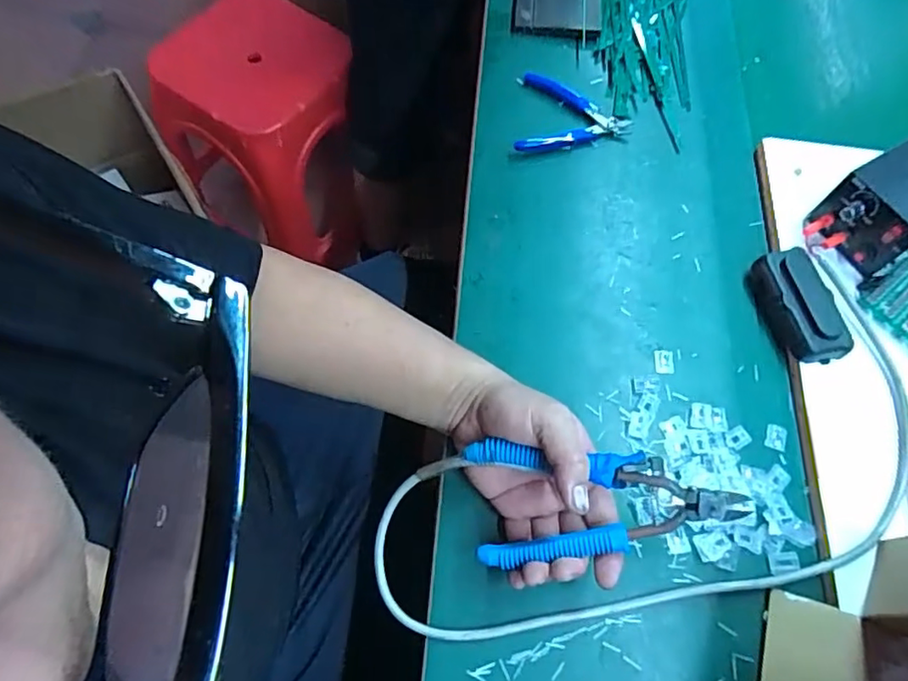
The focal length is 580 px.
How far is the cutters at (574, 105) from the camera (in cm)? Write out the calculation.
Opposite edges: (518, 80), (629, 128)
Physical size ≈ 13.0 cm
Size in the image = √((629 - 518)² + (128 - 80)²) = 121 px
Depth = focal length × physical size / size in the image = 580 × 13.0 / 121 = 62.3 cm
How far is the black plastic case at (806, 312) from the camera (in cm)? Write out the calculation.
Opposite edges: (767, 253), (827, 363)
Physical size ≈ 11.3 cm
Size in the image = √((827 - 767)² + (363 - 253)²) = 125 px
Depth = focal length × physical size / size in the image = 580 × 11.3 / 125 = 52.4 cm
